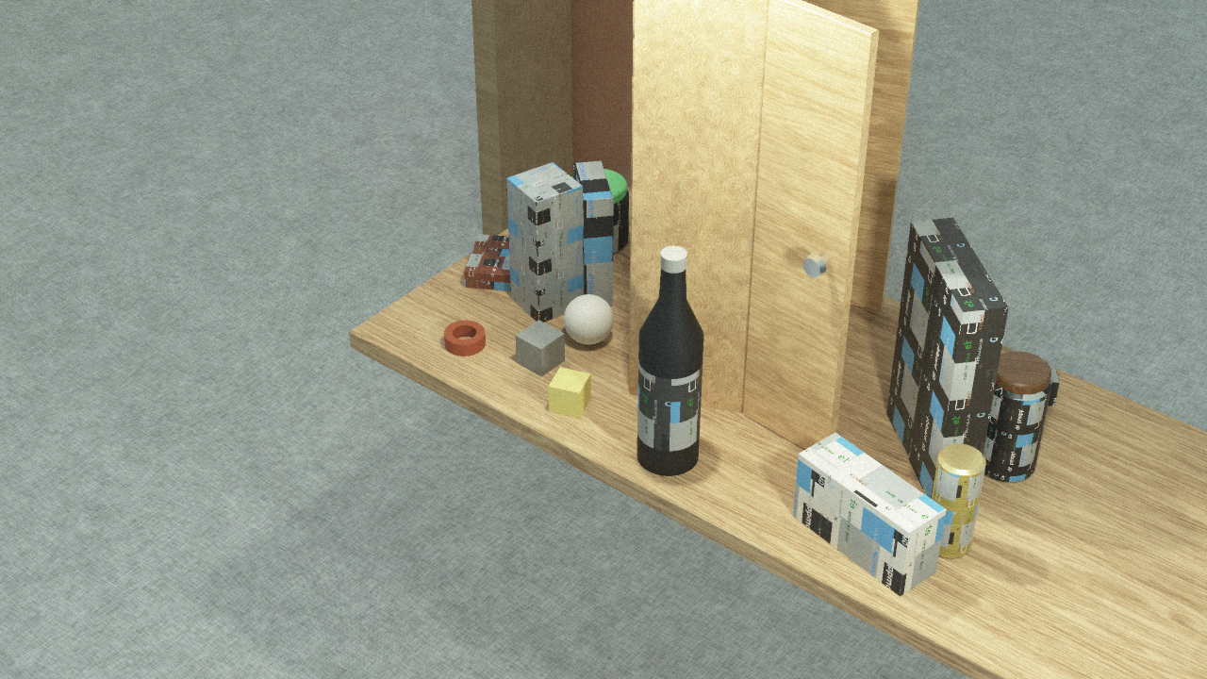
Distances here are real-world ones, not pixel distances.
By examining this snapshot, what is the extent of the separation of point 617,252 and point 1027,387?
701mm

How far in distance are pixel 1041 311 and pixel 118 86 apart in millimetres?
2343

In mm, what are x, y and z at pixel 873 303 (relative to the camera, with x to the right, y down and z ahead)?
(369, -50, 2398)

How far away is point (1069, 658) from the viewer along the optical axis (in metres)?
1.90

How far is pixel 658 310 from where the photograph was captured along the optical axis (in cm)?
201.6

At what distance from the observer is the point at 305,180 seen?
406.9cm

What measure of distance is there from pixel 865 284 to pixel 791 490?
397mm

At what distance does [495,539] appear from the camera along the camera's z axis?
122.41 inches

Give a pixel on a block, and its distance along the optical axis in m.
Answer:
(540, 348), 2.262 m

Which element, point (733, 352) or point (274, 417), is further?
point (274, 417)

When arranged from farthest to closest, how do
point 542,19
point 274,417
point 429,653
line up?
point 542,19 > point 274,417 > point 429,653

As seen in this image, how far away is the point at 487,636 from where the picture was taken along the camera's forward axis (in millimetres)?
2924

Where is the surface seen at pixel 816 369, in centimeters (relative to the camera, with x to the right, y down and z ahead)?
(25.3, 3.5, 208.9)

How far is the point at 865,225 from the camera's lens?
233.2 centimetres

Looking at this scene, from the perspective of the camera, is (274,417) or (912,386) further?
(274,417)

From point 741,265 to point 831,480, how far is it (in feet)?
0.94

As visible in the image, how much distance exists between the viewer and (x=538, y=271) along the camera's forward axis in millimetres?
2328

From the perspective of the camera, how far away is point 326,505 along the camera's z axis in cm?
318.2
